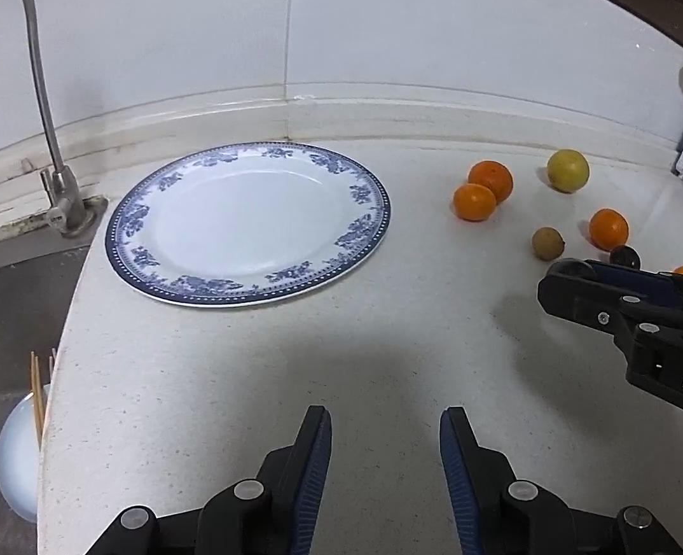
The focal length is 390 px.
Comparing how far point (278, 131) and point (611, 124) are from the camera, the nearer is point (278, 131).
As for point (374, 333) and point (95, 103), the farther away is point (95, 103).
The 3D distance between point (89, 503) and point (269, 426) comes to 101 millimeters.
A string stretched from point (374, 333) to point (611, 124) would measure 551 millimeters.
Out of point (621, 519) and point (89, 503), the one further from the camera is point (89, 503).
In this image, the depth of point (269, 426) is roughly 173 millimeters.
